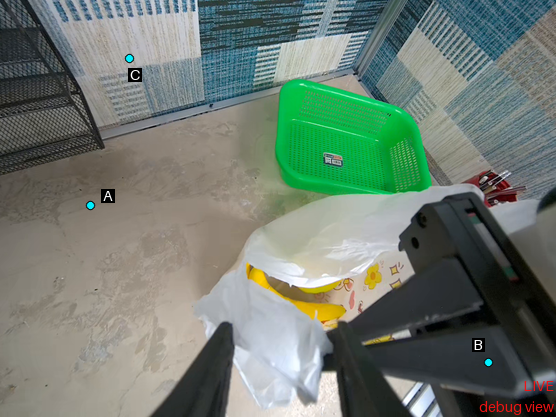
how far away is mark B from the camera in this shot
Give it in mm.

~77 mm.

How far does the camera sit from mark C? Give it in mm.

~438 mm.

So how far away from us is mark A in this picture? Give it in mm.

~445 mm.

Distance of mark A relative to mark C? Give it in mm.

~266 mm.

